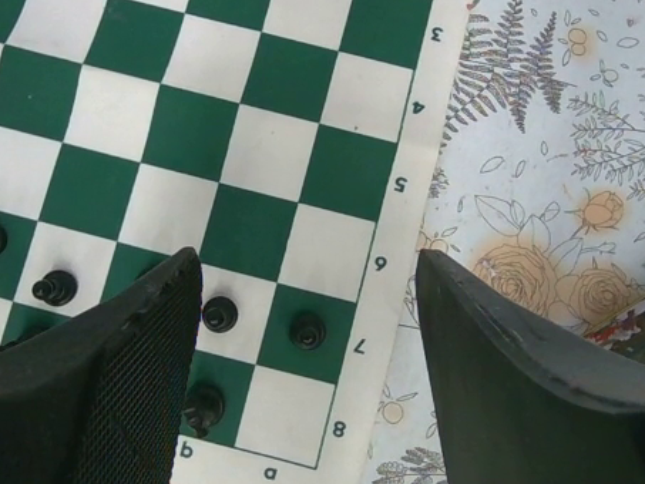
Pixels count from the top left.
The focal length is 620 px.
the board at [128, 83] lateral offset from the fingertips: left: 8.4 centimetres
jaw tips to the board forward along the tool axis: 13.7 centimetres
